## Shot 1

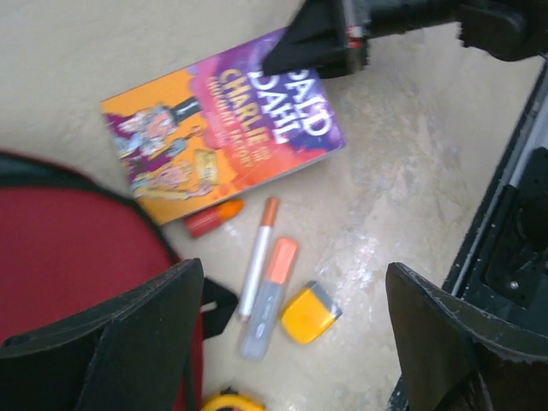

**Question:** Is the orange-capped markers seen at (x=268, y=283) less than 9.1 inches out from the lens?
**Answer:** no

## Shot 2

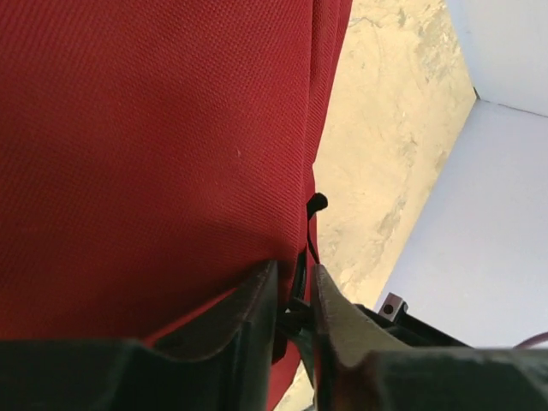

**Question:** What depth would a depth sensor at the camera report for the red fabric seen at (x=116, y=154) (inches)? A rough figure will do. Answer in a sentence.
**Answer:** Relative to the camera, the red fabric seen at (x=116, y=154) sits at a depth of 4 inches.

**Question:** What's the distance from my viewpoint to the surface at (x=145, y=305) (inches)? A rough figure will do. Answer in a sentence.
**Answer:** The surface at (x=145, y=305) appears at a camera distance of 5 inches.

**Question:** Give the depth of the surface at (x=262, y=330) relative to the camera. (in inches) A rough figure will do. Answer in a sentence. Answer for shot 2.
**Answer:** The surface at (x=262, y=330) has a depth from the camera of 4 inches.

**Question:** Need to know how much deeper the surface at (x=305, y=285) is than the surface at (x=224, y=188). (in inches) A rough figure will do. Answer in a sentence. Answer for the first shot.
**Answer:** From the viewpoint, the surface at (x=305, y=285) is farther than the surface at (x=224, y=188) by approximately 2 inches.

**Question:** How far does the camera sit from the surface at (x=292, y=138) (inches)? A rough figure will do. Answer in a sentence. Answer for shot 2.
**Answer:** The surface at (x=292, y=138) sits 5 inches from the camera.

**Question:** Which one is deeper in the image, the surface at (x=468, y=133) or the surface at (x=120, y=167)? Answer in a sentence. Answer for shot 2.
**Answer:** Of the two, the surface at (x=120, y=167) and the surface at (x=468, y=133), the farther is the surface at (x=468, y=133).

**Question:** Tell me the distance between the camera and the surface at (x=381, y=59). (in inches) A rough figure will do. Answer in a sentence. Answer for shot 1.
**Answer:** The surface at (x=381, y=59) appears at a camera distance of 17 inches.

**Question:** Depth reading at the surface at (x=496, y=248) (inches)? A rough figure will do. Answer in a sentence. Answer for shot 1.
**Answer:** The surface at (x=496, y=248) sits 16 inches from the camera.

